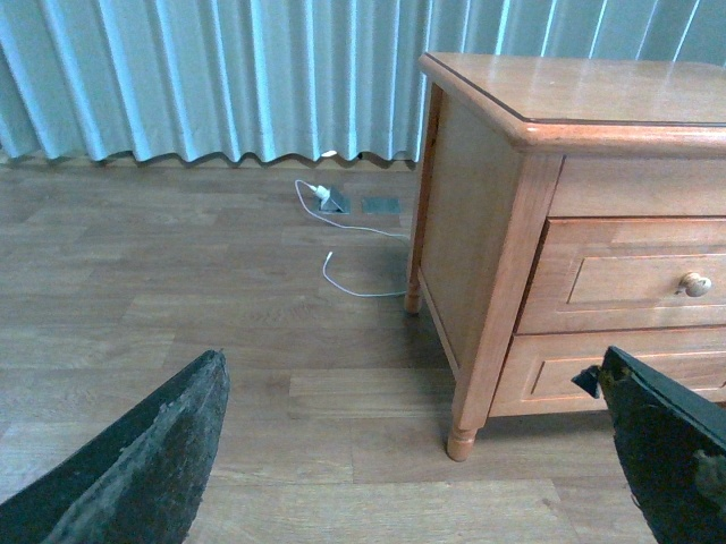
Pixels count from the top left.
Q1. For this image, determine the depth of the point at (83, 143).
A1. 165 cm

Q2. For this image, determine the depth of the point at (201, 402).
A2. 8 cm

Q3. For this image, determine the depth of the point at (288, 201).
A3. 149 cm

